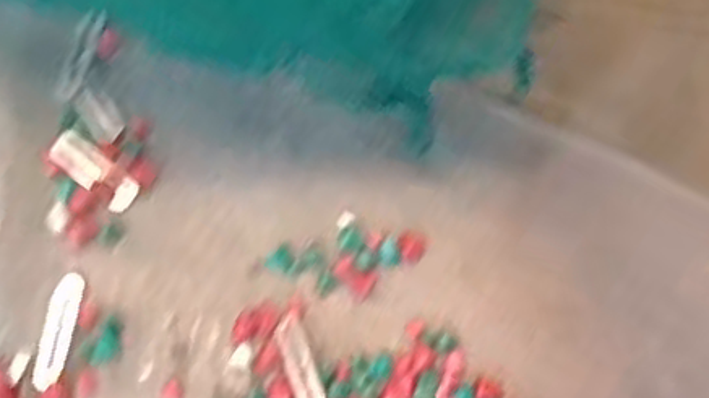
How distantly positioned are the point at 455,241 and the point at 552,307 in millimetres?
67

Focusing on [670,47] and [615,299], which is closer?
[615,299]

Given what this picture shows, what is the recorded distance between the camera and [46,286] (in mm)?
546

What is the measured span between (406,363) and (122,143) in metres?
0.212

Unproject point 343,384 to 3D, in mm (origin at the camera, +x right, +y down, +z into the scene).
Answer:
(-6, 101, 519)

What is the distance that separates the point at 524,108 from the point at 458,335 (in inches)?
5.65

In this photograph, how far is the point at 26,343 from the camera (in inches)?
21.08

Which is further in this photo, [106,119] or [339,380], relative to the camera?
[106,119]

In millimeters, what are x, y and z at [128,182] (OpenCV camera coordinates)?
(-133, -9, 569)

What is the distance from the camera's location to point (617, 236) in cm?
54.1

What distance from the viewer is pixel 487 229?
0.545 metres

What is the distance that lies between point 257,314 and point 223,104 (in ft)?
0.400

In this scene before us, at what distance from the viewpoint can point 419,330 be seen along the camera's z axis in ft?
1.760

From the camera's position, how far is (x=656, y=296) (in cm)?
53.1

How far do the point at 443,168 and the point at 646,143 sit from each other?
132 millimetres

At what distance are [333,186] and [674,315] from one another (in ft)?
0.678

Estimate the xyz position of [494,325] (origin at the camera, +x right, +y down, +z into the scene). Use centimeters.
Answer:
(7.9, 7.1, 53.5)

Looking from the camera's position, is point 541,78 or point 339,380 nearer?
point 339,380

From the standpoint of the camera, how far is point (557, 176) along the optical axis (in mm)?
552

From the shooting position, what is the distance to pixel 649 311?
529 millimetres

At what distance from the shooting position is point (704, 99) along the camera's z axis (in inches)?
23.24
